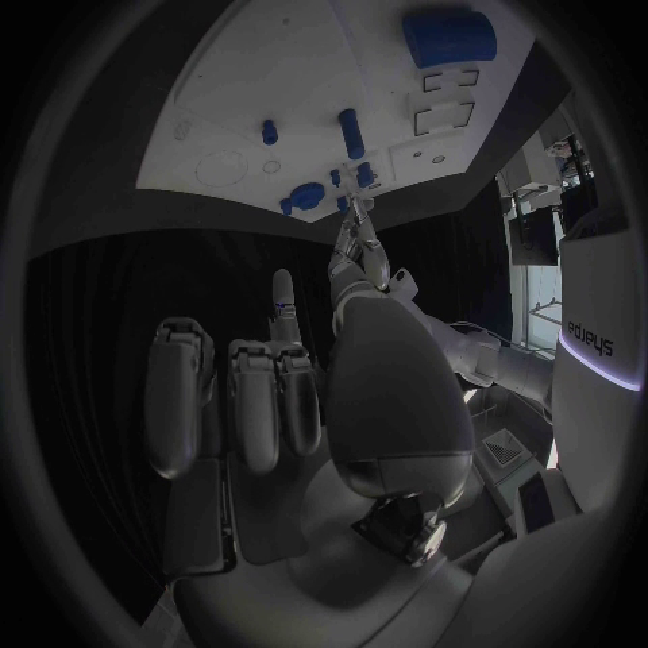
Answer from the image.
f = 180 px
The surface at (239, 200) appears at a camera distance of 24.8cm.
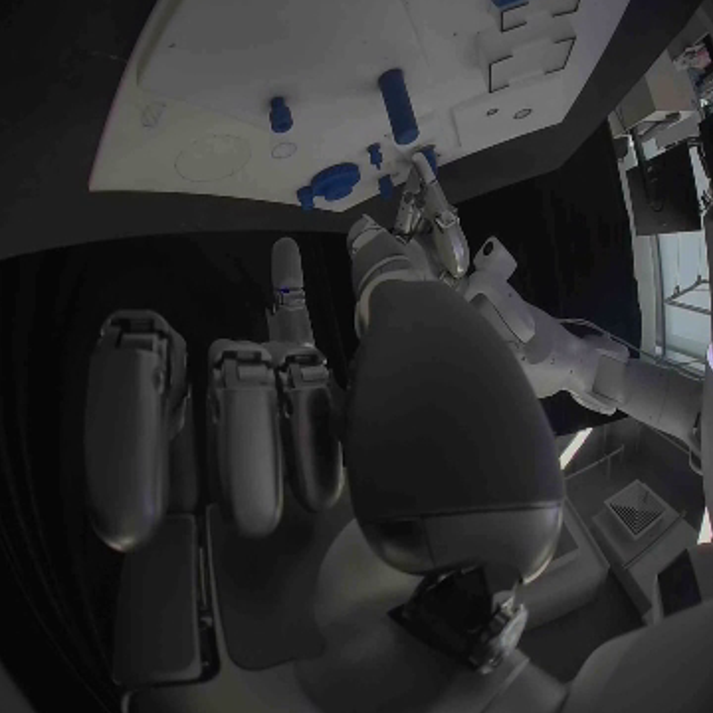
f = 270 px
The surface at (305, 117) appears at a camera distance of 14.8cm.
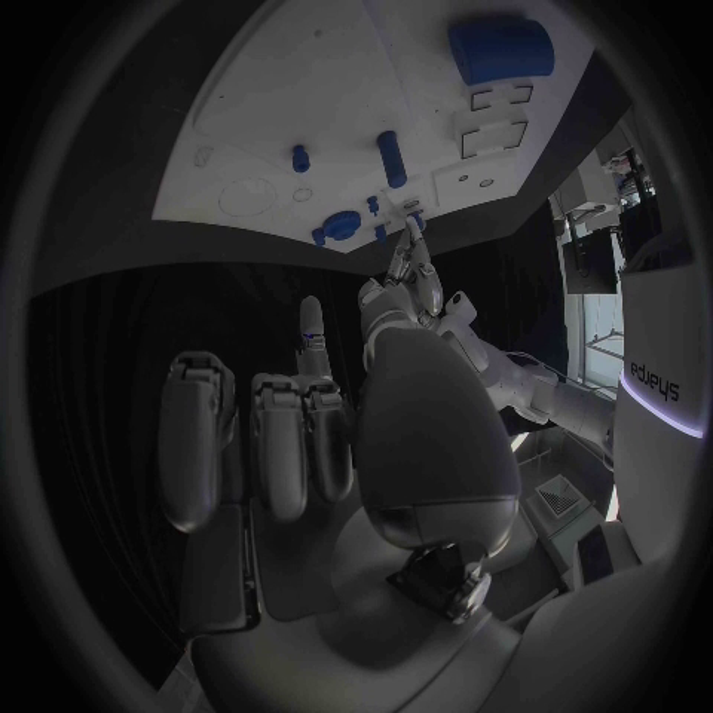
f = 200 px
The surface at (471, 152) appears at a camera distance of 13.8cm.
